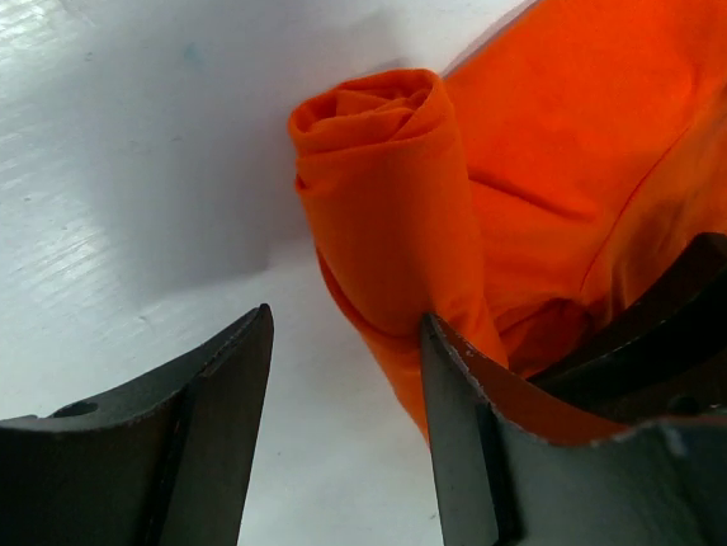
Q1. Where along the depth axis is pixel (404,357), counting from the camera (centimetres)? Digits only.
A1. 15.5

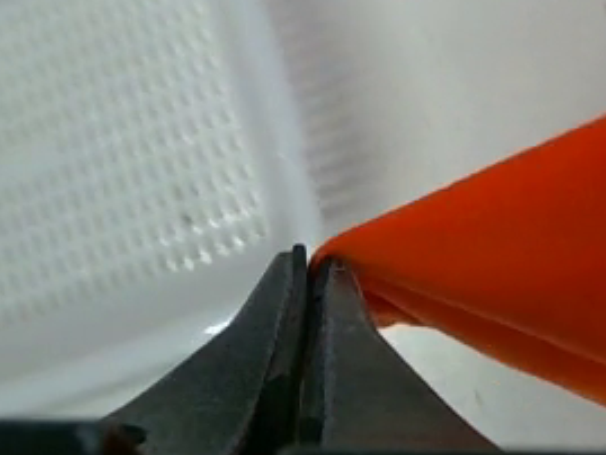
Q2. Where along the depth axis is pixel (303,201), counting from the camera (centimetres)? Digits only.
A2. 36.4

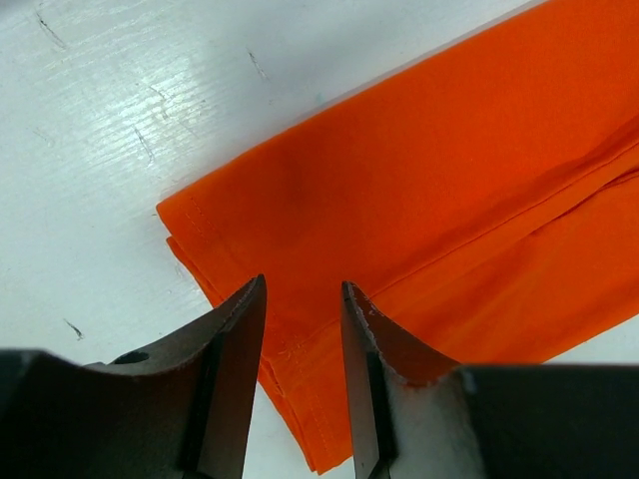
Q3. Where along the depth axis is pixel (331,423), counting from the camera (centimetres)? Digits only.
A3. 25.0

